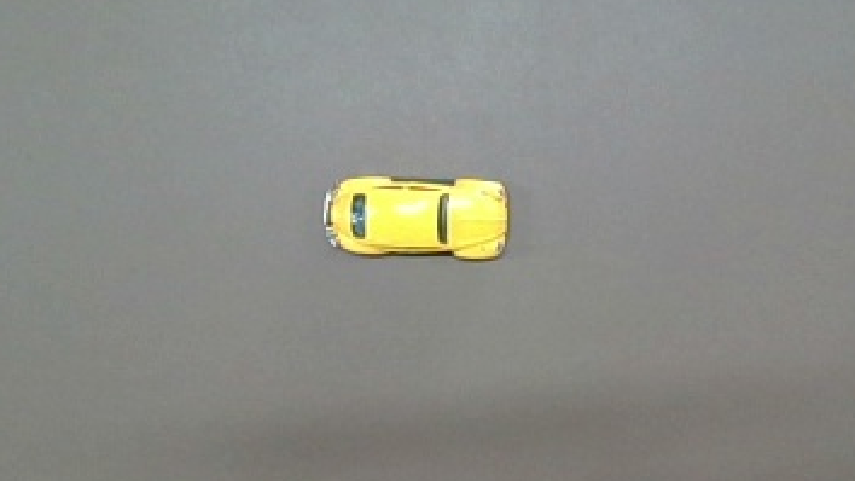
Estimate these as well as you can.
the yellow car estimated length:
4.3 inches
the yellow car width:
1.8 inches
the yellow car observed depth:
21.7 inches
